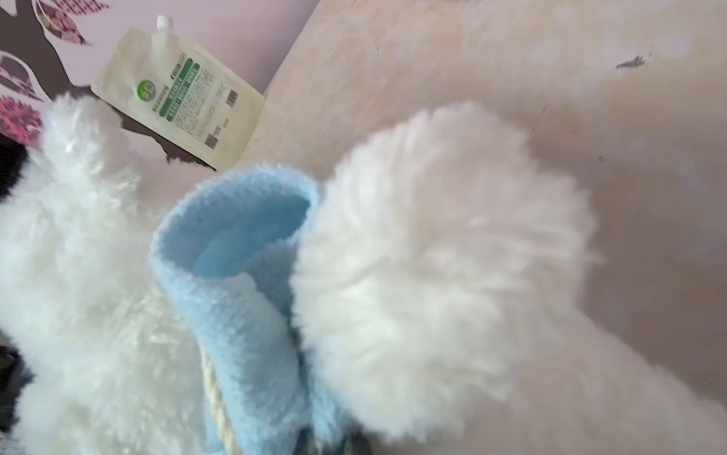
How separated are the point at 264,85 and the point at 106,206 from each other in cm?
65.1

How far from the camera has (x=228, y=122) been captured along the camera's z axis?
589 millimetres

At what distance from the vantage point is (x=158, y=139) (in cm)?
65.5

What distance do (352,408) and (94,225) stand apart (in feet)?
0.291

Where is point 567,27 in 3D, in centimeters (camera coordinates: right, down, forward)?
(13.8, -12.8, 28.4)

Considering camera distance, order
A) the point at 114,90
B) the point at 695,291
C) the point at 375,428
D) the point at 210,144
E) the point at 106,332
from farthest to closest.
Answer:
the point at 210,144
the point at 114,90
the point at 695,291
the point at 106,332
the point at 375,428

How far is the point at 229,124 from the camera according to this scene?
1.937 feet

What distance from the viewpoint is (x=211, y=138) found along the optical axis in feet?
1.885

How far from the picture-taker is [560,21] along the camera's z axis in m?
0.290

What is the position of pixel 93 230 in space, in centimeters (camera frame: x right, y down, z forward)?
(-7.8, 0.1, 11.1)

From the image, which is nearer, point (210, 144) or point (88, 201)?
point (88, 201)

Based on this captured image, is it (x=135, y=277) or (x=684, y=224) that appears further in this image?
(x=684, y=224)

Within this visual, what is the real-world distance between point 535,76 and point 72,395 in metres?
0.302

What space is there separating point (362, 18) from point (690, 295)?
17.99 inches

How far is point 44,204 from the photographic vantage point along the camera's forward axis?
115 mm

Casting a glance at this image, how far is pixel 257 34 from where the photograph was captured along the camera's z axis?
0.681 m

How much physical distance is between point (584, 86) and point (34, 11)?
680 mm

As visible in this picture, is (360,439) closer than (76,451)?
Yes

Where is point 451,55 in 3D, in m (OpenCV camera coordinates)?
(0.075, -0.143, 0.359)

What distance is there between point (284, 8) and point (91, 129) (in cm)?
66.8

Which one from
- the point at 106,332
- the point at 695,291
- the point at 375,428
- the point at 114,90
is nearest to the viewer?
the point at 375,428

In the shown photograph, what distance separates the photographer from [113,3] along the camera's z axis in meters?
0.563

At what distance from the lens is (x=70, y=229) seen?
11.2 cm
